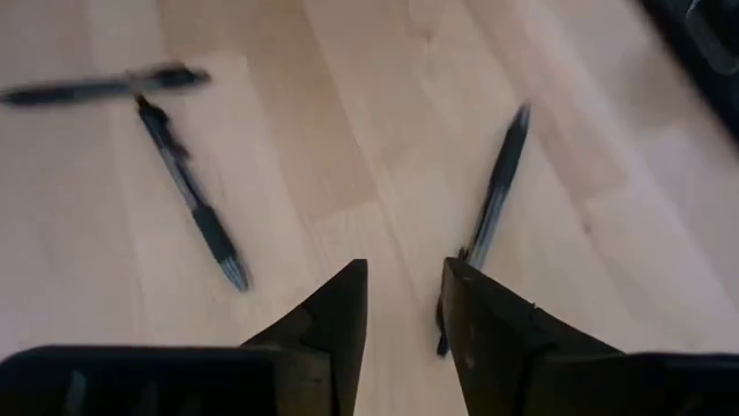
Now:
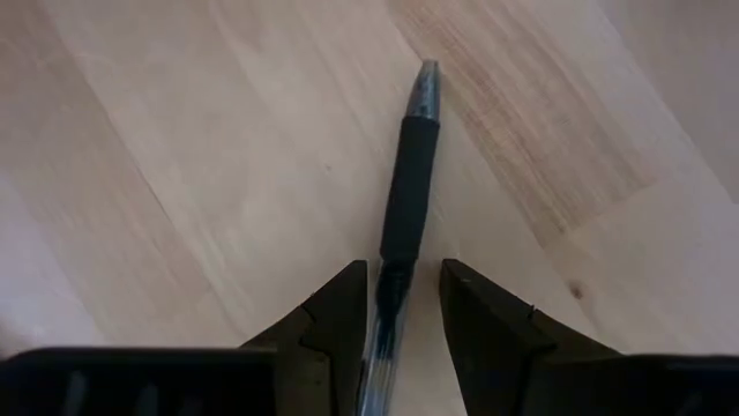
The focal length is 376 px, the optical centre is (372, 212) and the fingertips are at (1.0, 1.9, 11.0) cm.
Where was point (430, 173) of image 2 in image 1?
[517, 162]
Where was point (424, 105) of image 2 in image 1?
[520, 124]
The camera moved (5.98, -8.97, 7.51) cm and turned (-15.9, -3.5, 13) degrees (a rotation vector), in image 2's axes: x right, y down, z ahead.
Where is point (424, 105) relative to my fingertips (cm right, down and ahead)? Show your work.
In image 1: (520, 124)
Lens distortion: small
With the camera's turn undone = (520, 124) rotated by (15.9, 3.5, -13) degrees = (528, -42)
Disparity in y = -42 - 105 = -147 px
Pixels from centre = -42 - 212 = -254 px
Depth = (focal length · move down - pixels from centre · move ahead) / disparity = (376 · (-8.97) - (-254) · 7.51) / (-147) = (-3372.72 - (-1907.54)) / (-147) = -1465.18 / (-147) = 10.0 cm
Right of the camera = (x - centre x) · depth / focal length = (424 - 372) · 10.0 / 376 = 1.4 cm
Down from the camera = (y - centre y) · depth / focal length = (105 - 212) · 10.0 / 376 = -2.8 cm
Offset = (right, down, depth) - fingertips = (1.4, -2.8, 10.0) - (1.0, 1.9, 11.0) = (0.4, -4.7, -1.0) cm
Between the fingers? no
